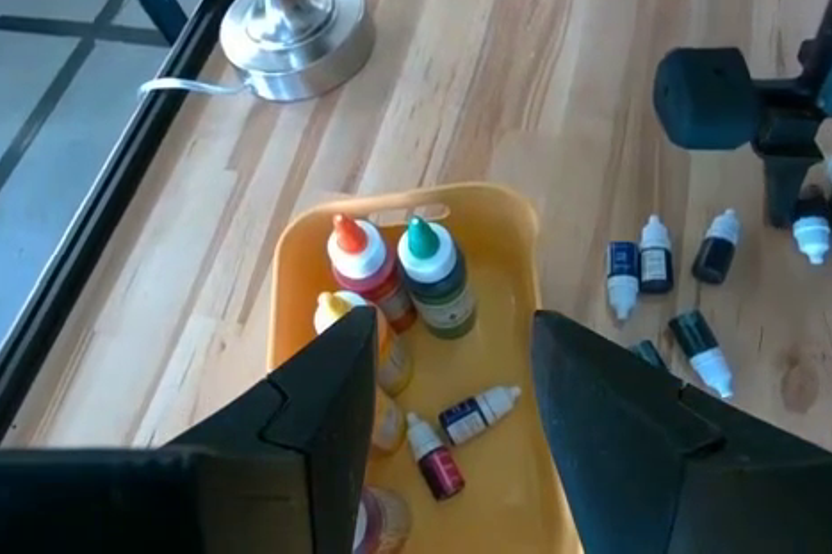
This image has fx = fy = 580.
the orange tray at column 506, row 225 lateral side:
right
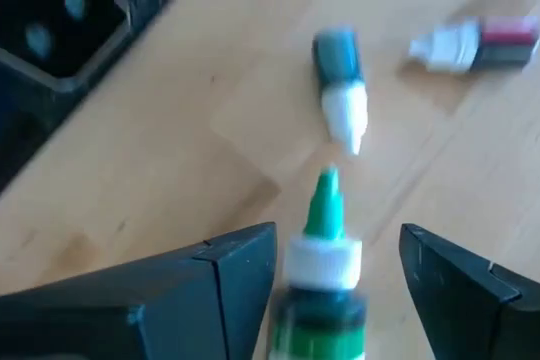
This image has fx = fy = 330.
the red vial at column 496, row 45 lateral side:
right
